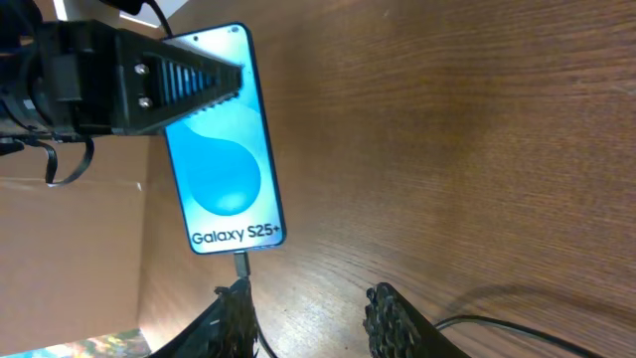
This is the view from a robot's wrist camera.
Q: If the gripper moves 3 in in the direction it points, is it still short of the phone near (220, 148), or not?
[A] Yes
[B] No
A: A
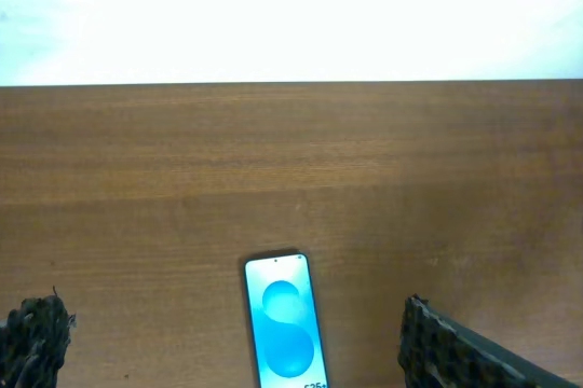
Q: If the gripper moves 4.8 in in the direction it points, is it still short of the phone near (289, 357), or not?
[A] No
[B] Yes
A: B
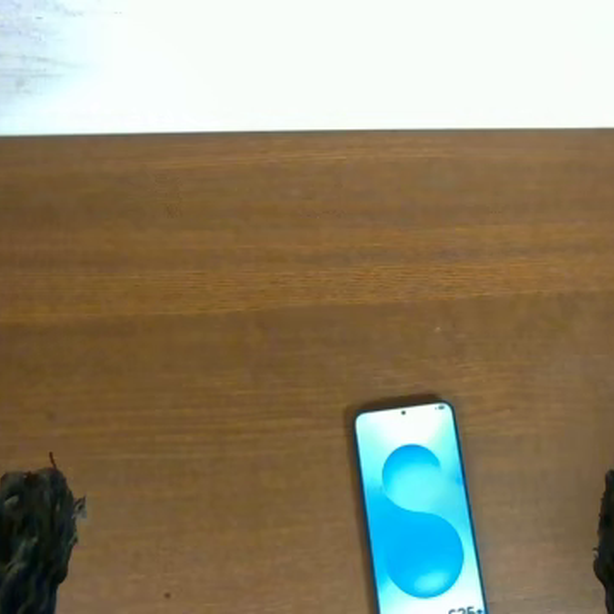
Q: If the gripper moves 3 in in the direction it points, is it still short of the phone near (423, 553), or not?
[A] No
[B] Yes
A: B
